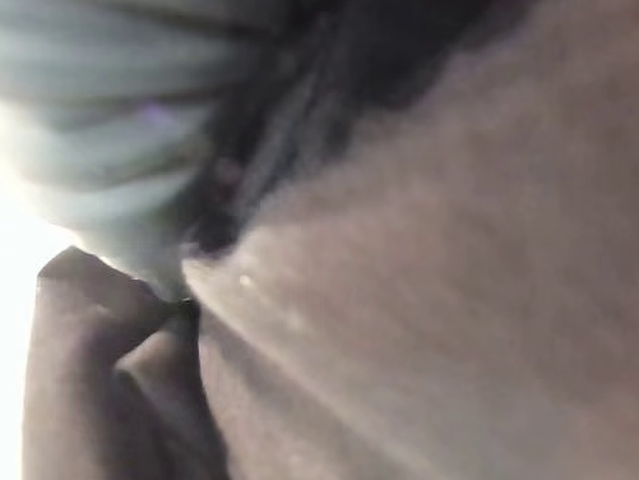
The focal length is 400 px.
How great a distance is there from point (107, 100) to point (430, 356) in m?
0.09

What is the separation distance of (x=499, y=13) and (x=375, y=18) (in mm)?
21

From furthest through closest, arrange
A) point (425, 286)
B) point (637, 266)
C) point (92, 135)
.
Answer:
1. point (92, 135)
2. point (425, 286)
3. point (637, 266)

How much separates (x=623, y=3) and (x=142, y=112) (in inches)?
3.66

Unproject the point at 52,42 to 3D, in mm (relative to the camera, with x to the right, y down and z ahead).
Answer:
(-57, -42, 88)

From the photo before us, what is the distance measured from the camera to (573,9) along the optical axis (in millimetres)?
67

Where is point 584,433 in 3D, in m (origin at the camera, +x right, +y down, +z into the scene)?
(0.032, 0.023, 0.047)

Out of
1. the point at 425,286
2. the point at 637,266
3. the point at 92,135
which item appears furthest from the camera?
the point at 92,135

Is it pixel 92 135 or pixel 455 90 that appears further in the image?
pixel 92 135

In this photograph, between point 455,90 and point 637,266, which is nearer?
point 637,266

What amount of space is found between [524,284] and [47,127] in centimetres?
11.6

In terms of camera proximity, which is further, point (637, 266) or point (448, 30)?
point (448, 30)

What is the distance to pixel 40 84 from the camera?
9.9 cm

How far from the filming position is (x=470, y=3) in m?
0.07

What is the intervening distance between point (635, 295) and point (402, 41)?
0.06 meters

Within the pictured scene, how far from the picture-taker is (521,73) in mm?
66

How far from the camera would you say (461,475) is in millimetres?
64

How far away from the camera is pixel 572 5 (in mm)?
67

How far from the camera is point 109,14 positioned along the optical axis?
7.4cm

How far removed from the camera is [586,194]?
5.4 centimetres

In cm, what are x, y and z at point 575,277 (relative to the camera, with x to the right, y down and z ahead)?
(3.1, 0.5, 4.8)

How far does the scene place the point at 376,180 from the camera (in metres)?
0.08

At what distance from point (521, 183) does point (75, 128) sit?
0.10 meters
